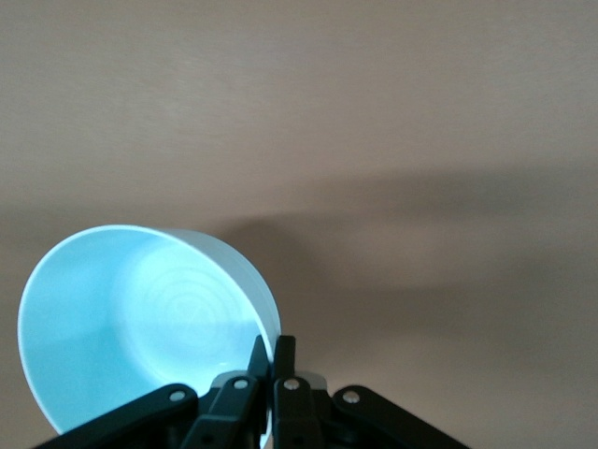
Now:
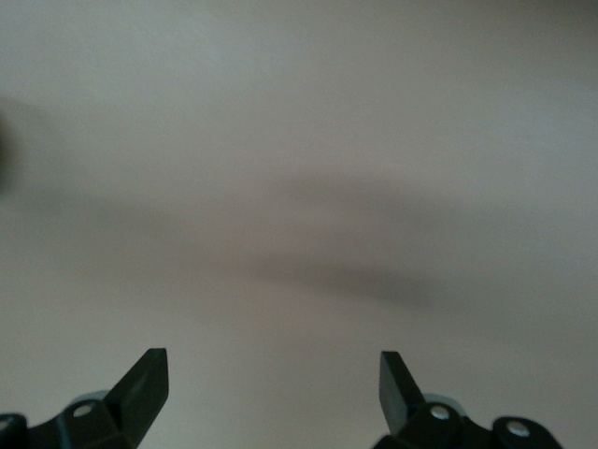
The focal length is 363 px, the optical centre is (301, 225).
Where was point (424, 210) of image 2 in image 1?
[390, 109]
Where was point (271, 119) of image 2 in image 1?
[82, 38]
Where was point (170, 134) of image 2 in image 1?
out of view
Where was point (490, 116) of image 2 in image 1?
out of view
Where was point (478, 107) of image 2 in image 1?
out of view
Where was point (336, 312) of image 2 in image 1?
[300, 334]
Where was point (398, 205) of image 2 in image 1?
[340, 116]
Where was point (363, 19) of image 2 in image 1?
out of view
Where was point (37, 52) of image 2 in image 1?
out of view
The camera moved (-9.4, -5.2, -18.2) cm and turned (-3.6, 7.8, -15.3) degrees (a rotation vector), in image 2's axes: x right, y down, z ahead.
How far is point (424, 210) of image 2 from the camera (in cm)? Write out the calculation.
Match in image 1: (390, 109)
Lens distortion: small
With the camera's turn undone = (390, 109) rotated by (3.6, -7.8, 15.3) degrees = (371, 108)
Parallax in y = 108 − 210 = -102 px
Pixels from centre = 108 − 225 = -117 px
Depth = (focal length × move down − pixels from centre × move ahead) ÷ parallax = (363 × (-5.2) − (-117) × (-18.2)) ÷ (-102) = (-1887.6 − 2129.4) ÷ (-102) = -4017 ÷ (-102) = 39.4 cm
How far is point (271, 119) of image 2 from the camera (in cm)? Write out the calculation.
Match in image 1: (82, 38)
Lens distortion: small
With the camera's turn undone = (82, 38) rotated by (3.6, -7.8, 15.3) degrees = (68, -77)
Parallax in x = 68 − 271 = -203 px
Pixels from centre = 68 − 301 = -233 px
Depth = (focal length × move right − pixels from centre × move ahead) ÷ parallax = (363 × (-9.4) − (-233) × (-18.2)) ÷ (-203) = (-3412.2 − 4240.6) ÷ (-203) = -7652.8 ÷ (-203) = 37.7 cm
